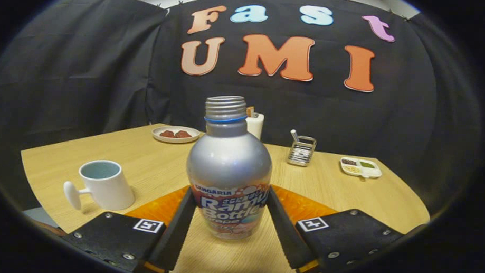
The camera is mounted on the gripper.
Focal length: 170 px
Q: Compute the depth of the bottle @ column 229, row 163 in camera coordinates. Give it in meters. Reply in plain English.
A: The bottle @ column 229, row 163 is at a depth of 0.104 m.
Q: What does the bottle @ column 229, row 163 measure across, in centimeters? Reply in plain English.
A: The bottle @ column 229, row 163 measures 5.9 cm across.
